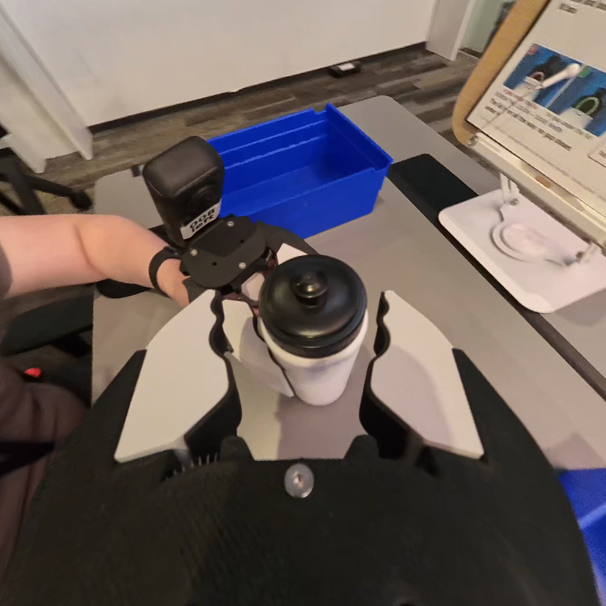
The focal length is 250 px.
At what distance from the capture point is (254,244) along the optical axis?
21.8 centimetres

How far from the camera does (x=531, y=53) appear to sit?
10.85 inches

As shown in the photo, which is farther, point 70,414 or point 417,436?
point 70,414

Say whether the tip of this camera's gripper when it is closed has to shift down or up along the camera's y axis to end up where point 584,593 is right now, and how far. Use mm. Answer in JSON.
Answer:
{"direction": "down", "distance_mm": 52}

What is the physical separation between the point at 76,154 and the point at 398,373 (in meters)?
2.984

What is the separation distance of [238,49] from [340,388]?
9.742ft

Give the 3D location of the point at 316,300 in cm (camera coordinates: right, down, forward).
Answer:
(0.7, -0.2, 13.6)

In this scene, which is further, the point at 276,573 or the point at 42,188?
the point at 42,188

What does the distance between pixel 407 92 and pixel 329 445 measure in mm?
2917

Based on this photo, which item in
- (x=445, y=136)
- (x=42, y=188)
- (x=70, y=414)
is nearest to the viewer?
(x=70, y=414)

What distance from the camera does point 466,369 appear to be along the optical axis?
0.080m

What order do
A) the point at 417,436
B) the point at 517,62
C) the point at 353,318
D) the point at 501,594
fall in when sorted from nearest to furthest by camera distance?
the point at 501,594 → the point at 417,436 → the point at 353,318 → the point at 517,62

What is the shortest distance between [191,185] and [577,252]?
1.693 ft

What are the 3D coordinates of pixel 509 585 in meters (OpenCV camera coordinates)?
(0.031, 0.043, 0.038)

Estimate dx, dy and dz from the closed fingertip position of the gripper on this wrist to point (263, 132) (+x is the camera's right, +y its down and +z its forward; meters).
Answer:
(-0.071, -0.305, 0.317)

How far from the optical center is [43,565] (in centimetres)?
4.3

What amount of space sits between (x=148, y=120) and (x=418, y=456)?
3.084 m

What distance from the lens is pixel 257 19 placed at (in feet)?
6.709

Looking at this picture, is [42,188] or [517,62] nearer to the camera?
[517,62]

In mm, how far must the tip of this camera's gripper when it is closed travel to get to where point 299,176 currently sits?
465

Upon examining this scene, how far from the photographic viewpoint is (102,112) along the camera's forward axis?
2.106 m

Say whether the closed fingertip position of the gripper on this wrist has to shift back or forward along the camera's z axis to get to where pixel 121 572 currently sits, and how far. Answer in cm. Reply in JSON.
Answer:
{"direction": "back", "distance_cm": 10.6}

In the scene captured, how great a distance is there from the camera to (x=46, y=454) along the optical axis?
0.327 meters

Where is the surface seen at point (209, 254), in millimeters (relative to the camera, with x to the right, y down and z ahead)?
(-78, -40, 211)

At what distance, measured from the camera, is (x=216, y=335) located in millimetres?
97

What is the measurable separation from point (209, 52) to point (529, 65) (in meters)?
2.740

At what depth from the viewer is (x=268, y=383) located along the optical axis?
194 millimetres
